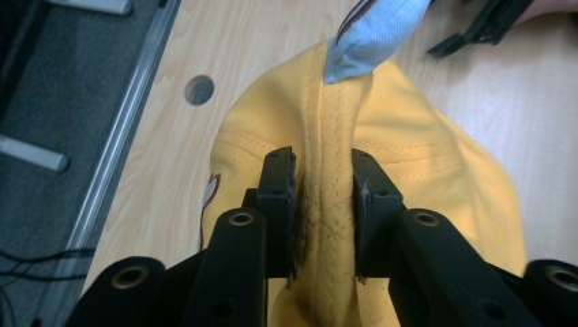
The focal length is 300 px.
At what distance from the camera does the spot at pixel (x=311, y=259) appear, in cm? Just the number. 8.8
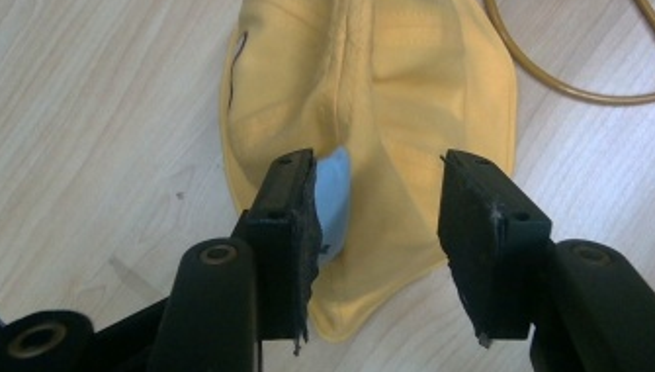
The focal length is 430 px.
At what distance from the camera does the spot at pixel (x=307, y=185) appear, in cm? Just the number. 9.5
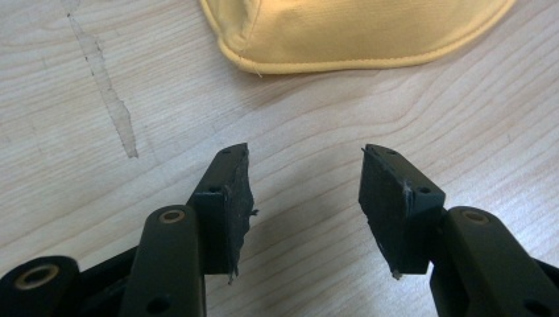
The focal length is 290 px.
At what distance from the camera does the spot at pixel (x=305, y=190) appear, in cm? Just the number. 12.7
